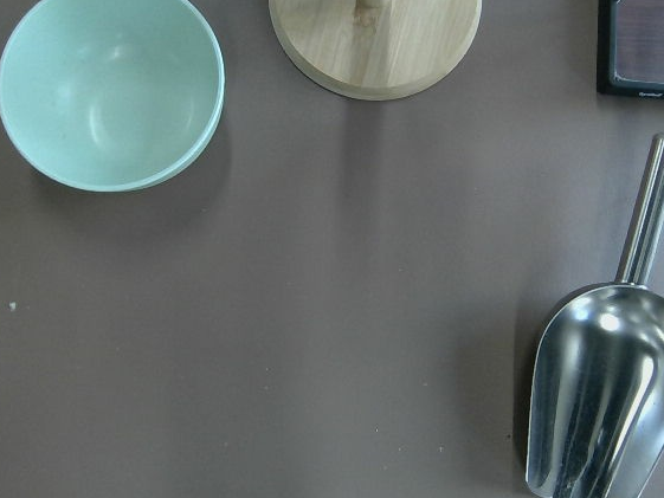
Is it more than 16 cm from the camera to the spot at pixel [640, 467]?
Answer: yes
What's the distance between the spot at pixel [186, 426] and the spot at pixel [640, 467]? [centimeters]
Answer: Around 28.6 cm.
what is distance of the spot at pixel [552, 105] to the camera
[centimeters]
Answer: Around 38.0 cm.
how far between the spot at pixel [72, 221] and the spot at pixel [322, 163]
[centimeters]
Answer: Roughly 17.4 cm.
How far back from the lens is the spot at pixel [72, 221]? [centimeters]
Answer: It's roughly 37.4 cm from the lens.
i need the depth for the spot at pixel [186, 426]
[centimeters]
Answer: I'd estimate 36.1 cm.
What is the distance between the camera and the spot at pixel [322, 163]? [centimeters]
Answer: Approximately 37.7 cm.
